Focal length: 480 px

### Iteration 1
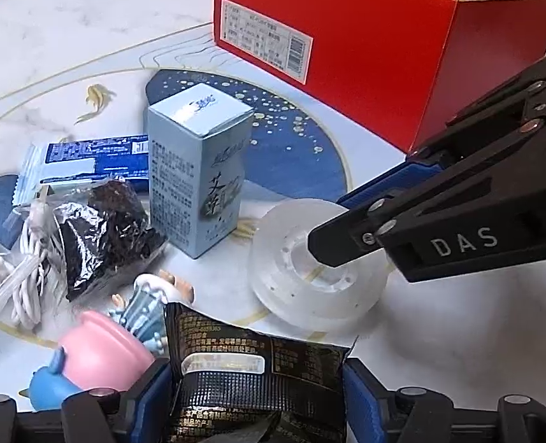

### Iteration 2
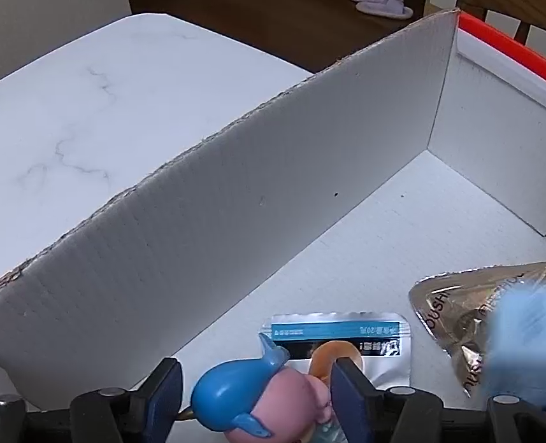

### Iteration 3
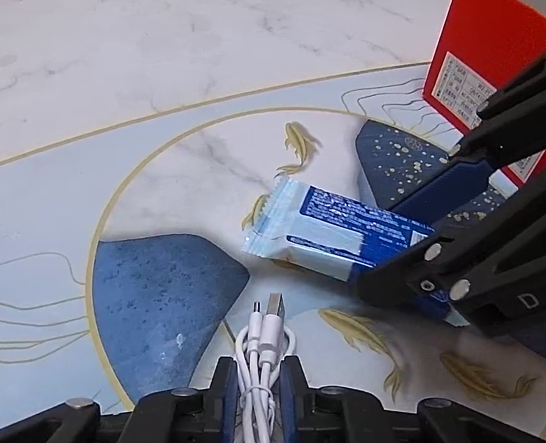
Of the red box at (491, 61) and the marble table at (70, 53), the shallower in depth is the red box.
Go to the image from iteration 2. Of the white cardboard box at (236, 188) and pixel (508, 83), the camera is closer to the white cardboard box at (236, 188).
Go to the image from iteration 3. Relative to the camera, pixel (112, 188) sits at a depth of 24cm.
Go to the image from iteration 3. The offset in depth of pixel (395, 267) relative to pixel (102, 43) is -17cm.
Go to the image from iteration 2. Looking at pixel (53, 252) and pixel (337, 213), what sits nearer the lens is pixel (53, 252).
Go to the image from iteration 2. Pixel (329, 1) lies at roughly 193cm from the camera.
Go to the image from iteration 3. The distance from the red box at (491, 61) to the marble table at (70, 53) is 30cm.
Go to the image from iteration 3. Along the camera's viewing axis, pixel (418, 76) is 37cm out.
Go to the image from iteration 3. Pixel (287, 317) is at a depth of 20cm.
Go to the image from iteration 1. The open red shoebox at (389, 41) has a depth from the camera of 27cm.
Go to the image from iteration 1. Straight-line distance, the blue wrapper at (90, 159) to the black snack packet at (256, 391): 17cm.
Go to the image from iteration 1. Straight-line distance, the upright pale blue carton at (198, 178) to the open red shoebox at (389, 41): 16cm.
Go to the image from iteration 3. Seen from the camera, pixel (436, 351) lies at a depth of 20cm.
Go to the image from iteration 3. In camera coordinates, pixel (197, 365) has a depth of 18cm.
